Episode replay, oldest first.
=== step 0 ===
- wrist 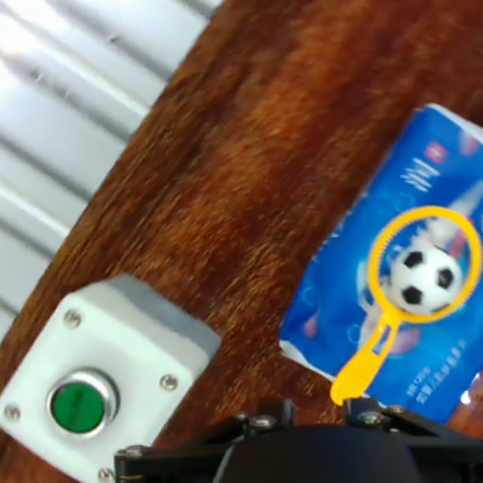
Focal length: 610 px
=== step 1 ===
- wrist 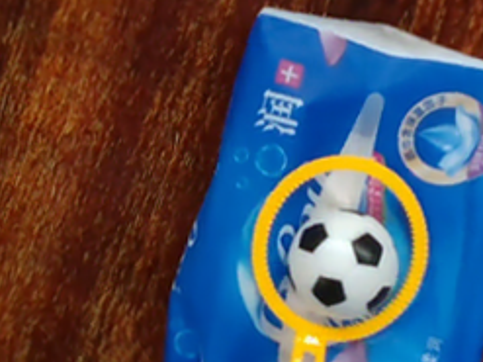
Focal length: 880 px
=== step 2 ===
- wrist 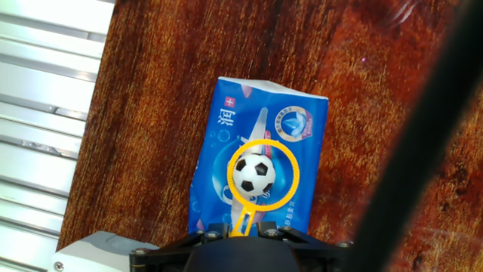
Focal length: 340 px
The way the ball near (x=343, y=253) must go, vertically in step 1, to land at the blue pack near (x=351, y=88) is up.
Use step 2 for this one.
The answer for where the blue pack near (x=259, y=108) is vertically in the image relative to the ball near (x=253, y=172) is up.
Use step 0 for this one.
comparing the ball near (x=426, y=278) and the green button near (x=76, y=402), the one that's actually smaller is the green button.
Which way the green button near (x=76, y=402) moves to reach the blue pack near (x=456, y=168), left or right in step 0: right.
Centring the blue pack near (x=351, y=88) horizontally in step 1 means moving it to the left.
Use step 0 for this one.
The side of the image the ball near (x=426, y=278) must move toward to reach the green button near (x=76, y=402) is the left.
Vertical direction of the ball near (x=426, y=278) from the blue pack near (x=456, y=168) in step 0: down
